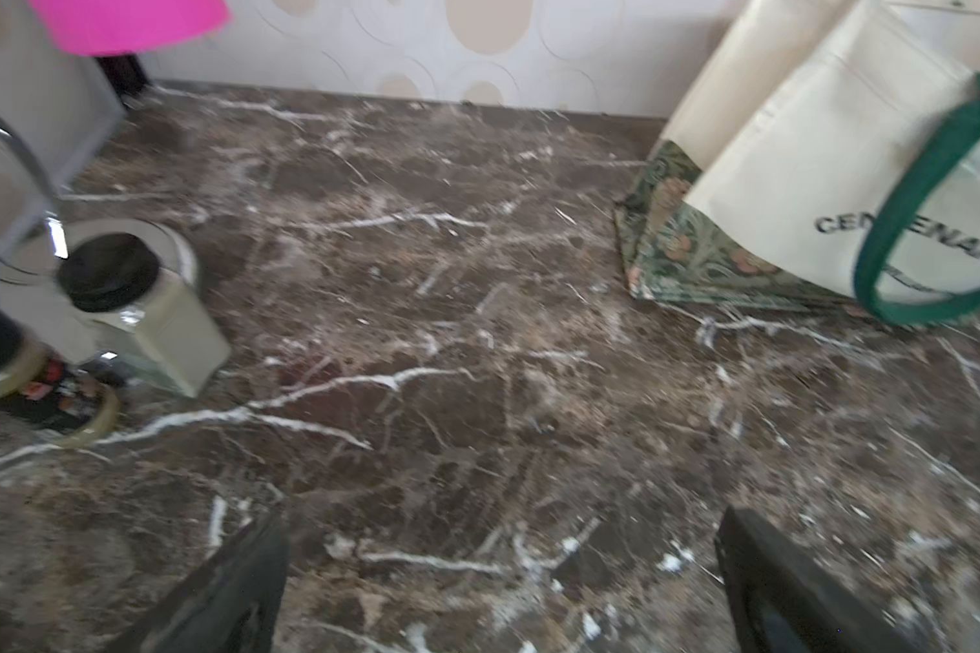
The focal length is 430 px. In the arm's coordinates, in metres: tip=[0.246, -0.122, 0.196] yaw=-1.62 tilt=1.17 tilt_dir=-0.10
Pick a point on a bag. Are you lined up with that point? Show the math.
Bag: at (889, 155)
Spot straight below the gripper: (454, 625)
Offset right in the image ≈ 0.215 m
Offset up in the image ≈ 0.185 m
Image right, in the arm's axes = (cos(yaw), sin(yaw)) = (cos(-1.62), sin(-1.62)) = (-0.049, -0.999)
Image up, in the arm's axes = (-sin(yaw), cos(yaw)) = (0.999, -0.049)
Move = offset right · image right + offset up · image up = 0.215 · (-0.049, -0.999) + 0.185 · (0.999, -0.049) = (0.174, -0.224) m
Goal = tip + move = (0.246, -0.122) + (0.174, -0.224) = (0.420, -0.346) m
Distance to move = √(0.174² + (-0.224)²) = 0.284 m
Lined up (within 0.02 m)? 0.284 ≥ 0.02, so no
